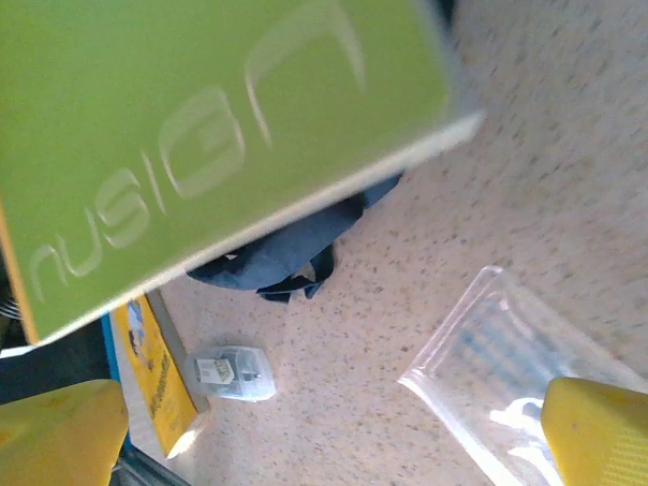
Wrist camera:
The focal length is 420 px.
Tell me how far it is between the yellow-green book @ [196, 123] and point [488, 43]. 160 mm
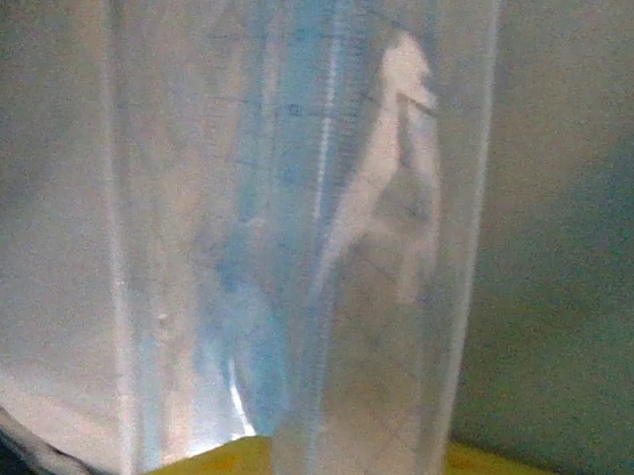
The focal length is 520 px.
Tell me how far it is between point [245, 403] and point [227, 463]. 23 mm
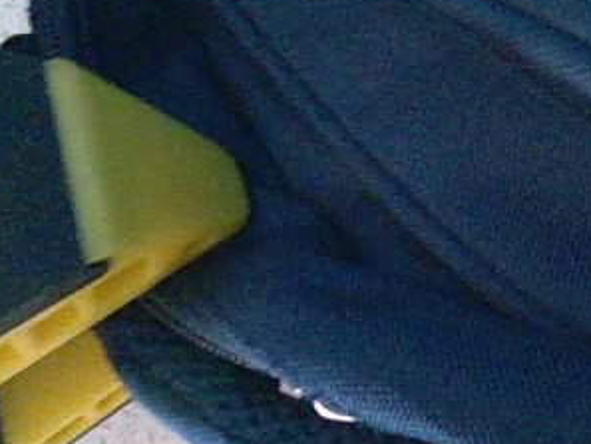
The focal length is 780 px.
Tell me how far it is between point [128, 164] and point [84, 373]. 65 mm
